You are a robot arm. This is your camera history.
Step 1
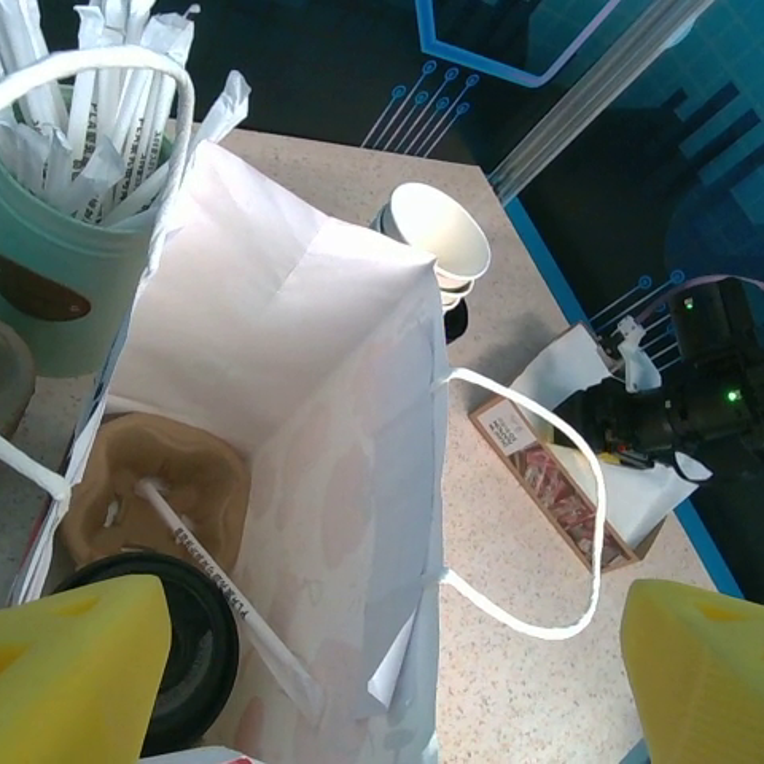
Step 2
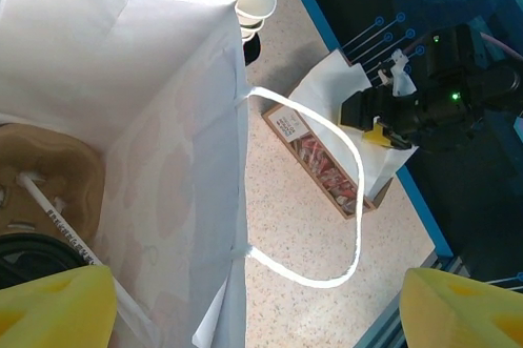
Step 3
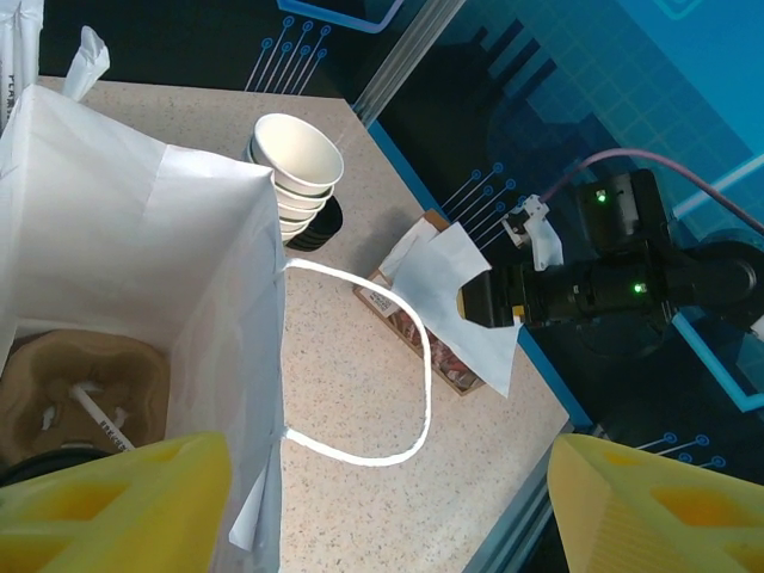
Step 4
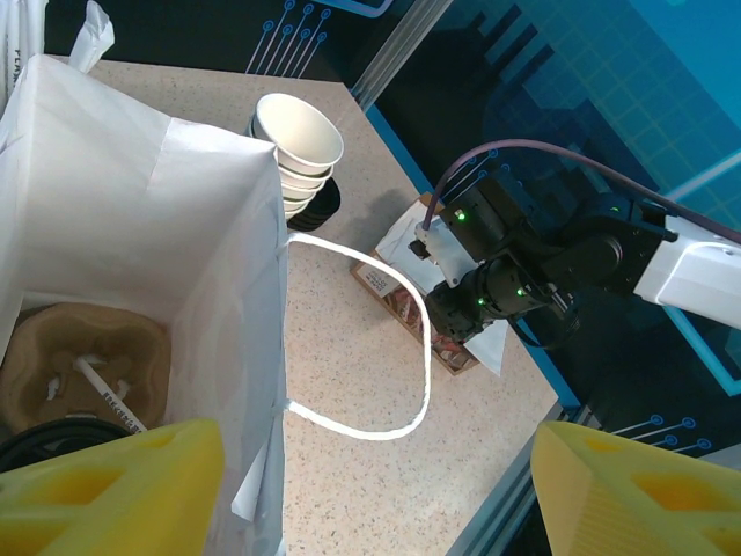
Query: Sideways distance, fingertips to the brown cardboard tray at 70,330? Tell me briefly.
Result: Maybe 0.239 m left.
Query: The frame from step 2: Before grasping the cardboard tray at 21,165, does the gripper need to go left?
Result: yes
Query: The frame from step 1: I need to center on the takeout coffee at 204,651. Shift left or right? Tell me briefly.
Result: Left!
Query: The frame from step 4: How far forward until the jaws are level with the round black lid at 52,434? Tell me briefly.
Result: 0.100 m or so.
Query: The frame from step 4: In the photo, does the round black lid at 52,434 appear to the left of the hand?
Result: yes
